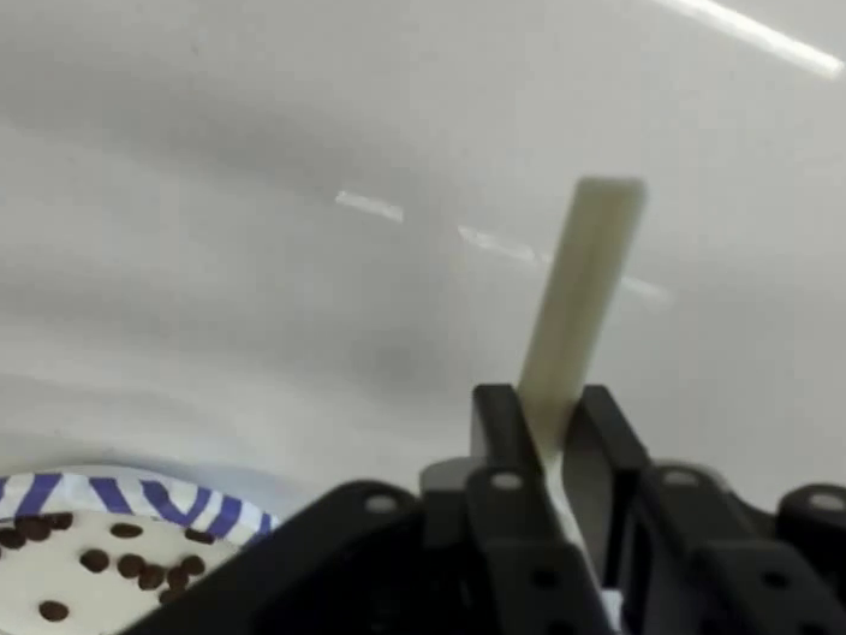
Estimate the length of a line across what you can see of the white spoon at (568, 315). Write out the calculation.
Actual size ≈ 1.1 cm
Edge pixels: (540, 307), (601, 326)
Apparent size = √((601 − 540)² + (326 − 307)²) = 64 px
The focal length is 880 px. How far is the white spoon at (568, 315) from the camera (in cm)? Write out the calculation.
Depth = focal length × actual size ÷ apparent size = 880 × 1.1 ÷ 64 = 15.1 cm
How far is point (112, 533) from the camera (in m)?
0.272
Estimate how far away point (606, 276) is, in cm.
15.2
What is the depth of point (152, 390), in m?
0.242
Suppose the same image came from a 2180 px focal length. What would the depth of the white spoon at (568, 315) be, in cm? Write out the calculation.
Depth = focal length × actual size ÷ apparent size = 2180 × 1.1 ÷ 64 = 37.5 cm
